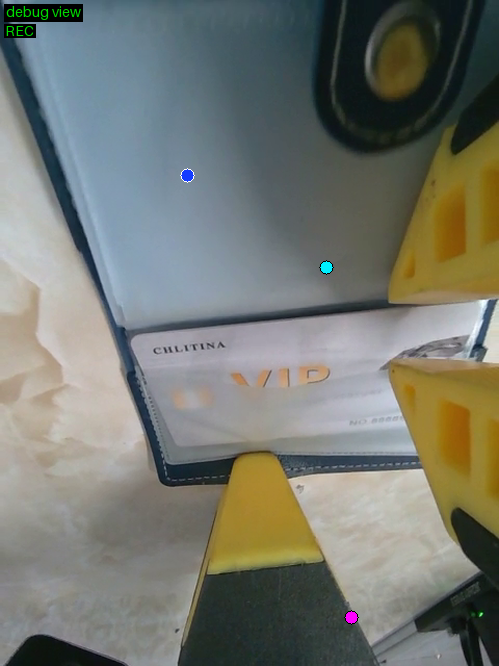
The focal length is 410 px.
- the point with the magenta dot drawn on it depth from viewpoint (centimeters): 12
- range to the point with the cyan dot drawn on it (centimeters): 10
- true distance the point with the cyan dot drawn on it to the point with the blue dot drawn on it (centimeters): 4
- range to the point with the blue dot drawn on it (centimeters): 8
